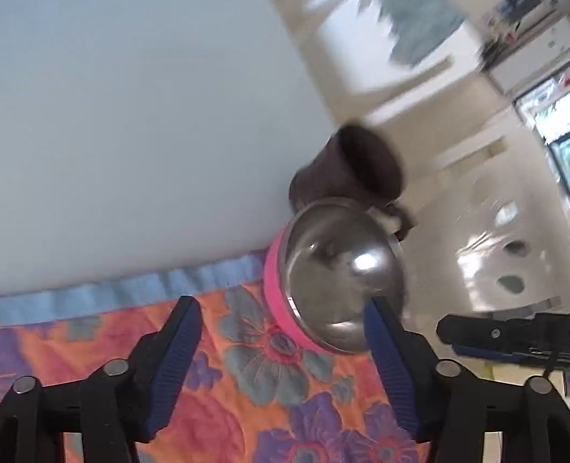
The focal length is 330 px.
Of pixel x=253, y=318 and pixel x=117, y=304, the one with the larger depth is pixel x=253, y=318.
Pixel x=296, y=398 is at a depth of 24.6 centimeters.
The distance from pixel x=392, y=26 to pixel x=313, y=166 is 45.6 centimeters.
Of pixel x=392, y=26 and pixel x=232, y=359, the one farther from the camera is pixel x=392, y=26.
